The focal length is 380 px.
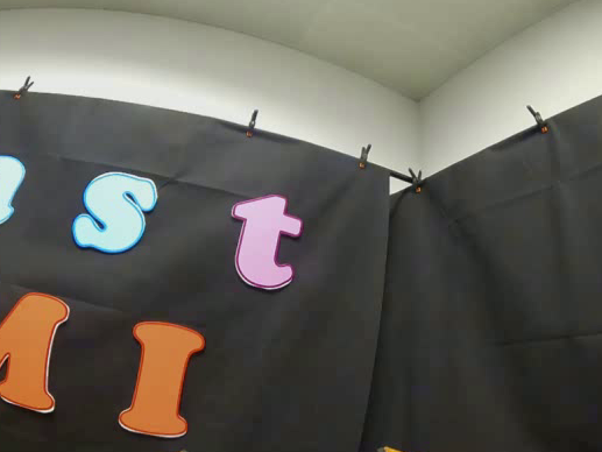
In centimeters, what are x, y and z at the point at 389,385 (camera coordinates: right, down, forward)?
(21.5, 40.7, 80.5)

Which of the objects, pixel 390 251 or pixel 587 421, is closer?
pixel 587 421

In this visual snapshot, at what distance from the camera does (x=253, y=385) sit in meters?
0.764

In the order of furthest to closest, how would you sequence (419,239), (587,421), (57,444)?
(419,239)
(57,444)
(587,421)

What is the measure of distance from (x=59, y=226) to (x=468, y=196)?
95.6 cm

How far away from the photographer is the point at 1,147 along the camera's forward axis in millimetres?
794

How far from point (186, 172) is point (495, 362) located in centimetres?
84.3

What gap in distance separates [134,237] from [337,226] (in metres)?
0.497

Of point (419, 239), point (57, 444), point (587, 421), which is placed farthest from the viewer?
point (419, 239)

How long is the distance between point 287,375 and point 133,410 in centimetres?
35.8

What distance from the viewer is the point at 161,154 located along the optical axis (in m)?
0.929

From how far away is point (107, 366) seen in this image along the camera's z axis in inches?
27.29

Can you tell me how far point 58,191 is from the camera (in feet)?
2.638

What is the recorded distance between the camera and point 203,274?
83.9cm

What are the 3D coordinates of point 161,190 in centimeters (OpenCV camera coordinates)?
(-33.2, -11.2, 89.2)

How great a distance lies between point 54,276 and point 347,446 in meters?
0.799

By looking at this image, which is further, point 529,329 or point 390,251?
point 390,251

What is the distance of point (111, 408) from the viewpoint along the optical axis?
65.9cm

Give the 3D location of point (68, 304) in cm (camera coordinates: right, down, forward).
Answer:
(-50.5, 16.5, 70.8)

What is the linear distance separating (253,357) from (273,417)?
0.164m

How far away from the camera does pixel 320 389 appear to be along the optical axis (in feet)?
2.551

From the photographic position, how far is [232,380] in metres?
0.765

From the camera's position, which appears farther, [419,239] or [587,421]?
[419,239]
